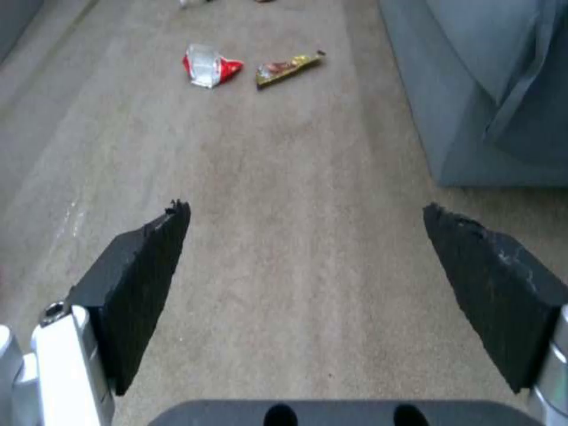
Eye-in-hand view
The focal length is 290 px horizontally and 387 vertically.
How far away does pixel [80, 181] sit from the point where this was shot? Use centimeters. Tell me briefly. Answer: In camera coordinates, pixel [80, 181] has a depth of 63.0 centimeters.
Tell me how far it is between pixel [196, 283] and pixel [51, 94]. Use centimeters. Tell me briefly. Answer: The Euclidean distance from pixel [196, 283] to pixel [51, 94] measures 70.0 centimeters.
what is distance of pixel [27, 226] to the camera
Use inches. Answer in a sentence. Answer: From where the picture was taken, pixel [27, 226] is about 22.6 inches away.
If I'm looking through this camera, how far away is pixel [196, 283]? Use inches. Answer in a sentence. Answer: Seen from the camera, pixel [196, 283] lies at a depth of 19.2 inches.
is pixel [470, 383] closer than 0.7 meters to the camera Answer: yes
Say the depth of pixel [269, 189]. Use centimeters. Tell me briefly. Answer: The z-distance from the camera to pixel [269, 189] is 58.2 centimeters.
